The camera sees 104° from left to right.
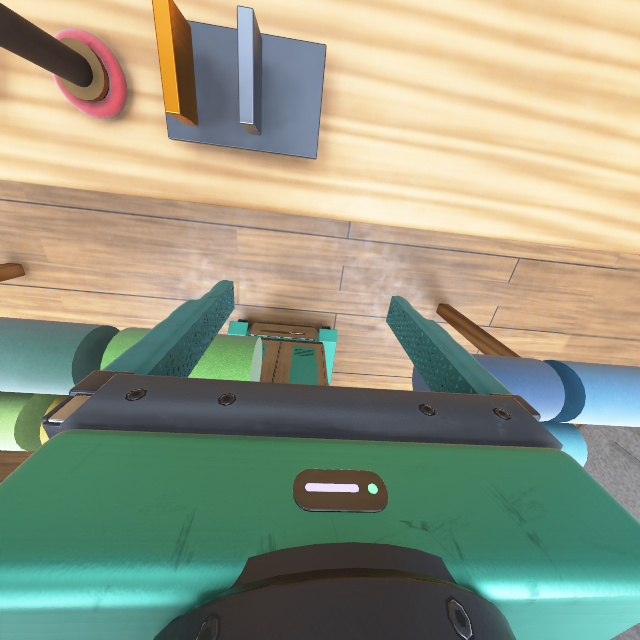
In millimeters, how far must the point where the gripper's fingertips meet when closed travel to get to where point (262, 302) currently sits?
1141

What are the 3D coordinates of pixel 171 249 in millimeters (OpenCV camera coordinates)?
(-702, -333, 1177)

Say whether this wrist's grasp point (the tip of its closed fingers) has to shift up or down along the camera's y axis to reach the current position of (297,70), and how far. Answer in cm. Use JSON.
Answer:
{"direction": "up", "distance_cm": 32.5}

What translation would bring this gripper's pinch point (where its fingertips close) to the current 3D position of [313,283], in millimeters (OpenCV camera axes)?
(-28, -172, 1066)

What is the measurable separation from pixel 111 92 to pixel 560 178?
2.408ft

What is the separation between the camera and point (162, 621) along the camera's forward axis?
1.54 inches

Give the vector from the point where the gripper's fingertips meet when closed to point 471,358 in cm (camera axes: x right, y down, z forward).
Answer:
(8.3, 3.5, -8.1)

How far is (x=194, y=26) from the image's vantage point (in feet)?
1.042

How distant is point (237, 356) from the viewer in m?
0.397

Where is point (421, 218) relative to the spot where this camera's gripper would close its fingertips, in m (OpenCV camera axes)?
(0.194, -0.174, 0.256)

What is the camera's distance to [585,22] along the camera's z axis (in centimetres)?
35.9

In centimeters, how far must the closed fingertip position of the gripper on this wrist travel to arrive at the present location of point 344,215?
31.1

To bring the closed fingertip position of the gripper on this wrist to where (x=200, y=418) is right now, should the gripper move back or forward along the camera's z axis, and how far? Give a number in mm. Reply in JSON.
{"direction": "back", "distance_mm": 145}

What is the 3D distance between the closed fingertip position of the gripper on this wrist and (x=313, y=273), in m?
1.067

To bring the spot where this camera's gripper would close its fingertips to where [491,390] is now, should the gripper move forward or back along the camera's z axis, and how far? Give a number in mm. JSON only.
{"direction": "back", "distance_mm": 104}

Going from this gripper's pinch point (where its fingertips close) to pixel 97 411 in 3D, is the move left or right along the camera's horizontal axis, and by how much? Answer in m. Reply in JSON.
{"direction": "left", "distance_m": 0.050}

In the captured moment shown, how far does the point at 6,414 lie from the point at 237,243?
929 mm

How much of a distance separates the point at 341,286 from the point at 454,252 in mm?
580

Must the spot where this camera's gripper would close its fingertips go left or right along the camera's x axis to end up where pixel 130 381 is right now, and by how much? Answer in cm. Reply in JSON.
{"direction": "left", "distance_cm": 4.9}

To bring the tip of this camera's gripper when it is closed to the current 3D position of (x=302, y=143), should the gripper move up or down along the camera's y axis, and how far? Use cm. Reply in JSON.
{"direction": "up", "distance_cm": 25.0}
